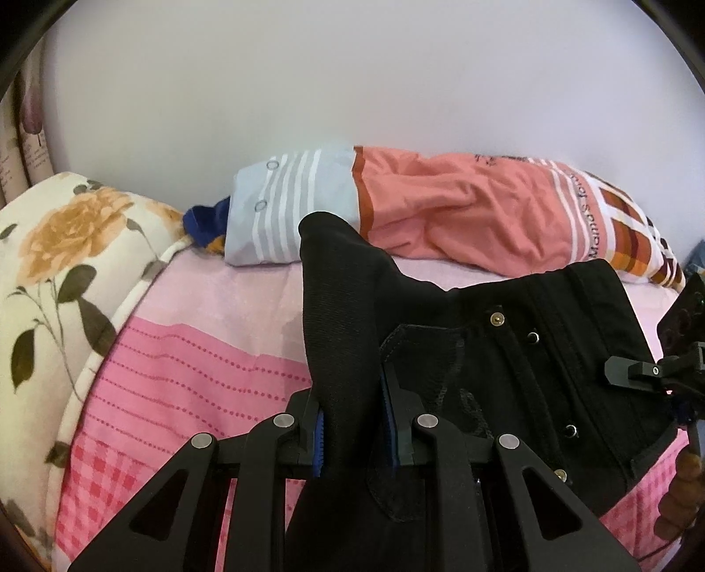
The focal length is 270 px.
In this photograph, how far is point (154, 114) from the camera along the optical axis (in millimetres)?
274

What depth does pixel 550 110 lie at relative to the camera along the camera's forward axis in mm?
260

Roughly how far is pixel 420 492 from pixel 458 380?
2.62 inches

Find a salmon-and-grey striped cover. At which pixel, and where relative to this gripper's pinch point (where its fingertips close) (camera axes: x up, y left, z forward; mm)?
[440,210], offset (129, -96, 146)

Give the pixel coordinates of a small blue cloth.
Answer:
(202,222)

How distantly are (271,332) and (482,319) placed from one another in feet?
0.554

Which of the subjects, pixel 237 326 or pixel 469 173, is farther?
pixel 469 173

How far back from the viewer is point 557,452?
10.1cm

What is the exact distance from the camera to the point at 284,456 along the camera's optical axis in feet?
0.217

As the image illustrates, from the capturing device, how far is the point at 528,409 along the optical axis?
0.124 meters

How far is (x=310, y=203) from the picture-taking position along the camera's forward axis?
263 mm

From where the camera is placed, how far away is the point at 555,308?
151 millimetres

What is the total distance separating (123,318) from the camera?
0.197m

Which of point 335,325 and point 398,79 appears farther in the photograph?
point 398,79

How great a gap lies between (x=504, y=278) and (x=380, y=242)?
0.516ft

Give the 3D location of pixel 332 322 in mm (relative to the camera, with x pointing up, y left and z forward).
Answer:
(-10, 8, 109)

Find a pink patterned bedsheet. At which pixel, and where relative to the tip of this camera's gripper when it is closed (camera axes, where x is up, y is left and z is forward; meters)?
(184, 378), offset (-0.027, 0.128, 0.042)

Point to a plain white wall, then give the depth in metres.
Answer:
[308,79], 0.276 metres

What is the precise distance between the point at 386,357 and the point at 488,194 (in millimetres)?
227

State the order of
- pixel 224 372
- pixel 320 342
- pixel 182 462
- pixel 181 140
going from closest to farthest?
pixel 182 462 < pixel 320 342 < pixel 224 372 < pixel 181 140

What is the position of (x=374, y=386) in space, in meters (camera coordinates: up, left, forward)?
(-0.036, -0.009, 0.107)
